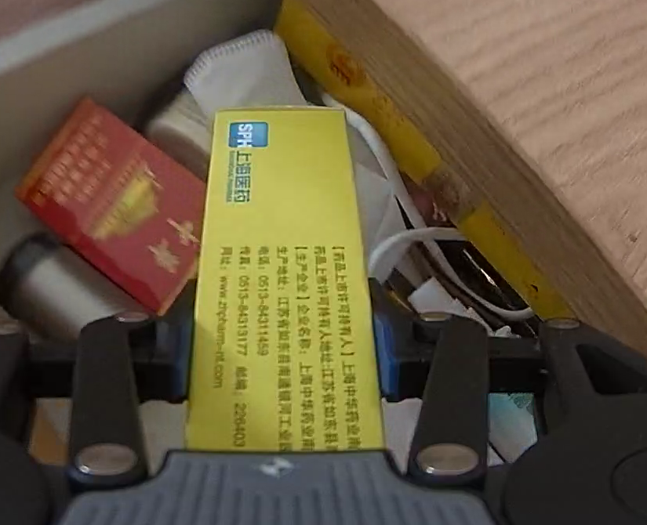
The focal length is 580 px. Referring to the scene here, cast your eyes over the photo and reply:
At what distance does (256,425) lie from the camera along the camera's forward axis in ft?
0.34

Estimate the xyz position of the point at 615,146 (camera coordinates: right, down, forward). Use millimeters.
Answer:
(78, -27, 139)

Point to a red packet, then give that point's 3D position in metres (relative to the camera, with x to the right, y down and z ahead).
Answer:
(121, 209), at (-0.076, -0.019, 0.211)

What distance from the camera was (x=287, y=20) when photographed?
236 millimetres

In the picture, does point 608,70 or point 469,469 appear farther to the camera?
point 608,70

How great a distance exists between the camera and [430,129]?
0.506ft

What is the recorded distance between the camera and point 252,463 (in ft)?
0.21

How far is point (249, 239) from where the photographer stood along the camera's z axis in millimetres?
125

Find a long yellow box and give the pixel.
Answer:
(281, 248)

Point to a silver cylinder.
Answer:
[42,287]

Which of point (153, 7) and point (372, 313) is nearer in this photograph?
point (372, 313)

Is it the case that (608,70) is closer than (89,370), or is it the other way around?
(89,370)

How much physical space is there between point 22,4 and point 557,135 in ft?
0.94

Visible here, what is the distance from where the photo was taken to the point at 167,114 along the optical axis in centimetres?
22.5

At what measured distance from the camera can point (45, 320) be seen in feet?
0.61

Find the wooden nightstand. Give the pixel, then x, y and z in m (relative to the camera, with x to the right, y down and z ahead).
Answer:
(583, 21), at (0.082, -0.070, 0.156)

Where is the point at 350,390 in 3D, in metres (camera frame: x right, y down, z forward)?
(0.005, 0.024, 0.108)

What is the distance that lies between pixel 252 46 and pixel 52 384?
164 mm

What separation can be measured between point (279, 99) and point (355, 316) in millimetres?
129

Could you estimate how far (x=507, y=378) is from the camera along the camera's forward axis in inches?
3.51

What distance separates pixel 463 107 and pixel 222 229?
0.07 metres

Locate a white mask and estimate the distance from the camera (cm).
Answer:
(246, 76), 21.5 cm
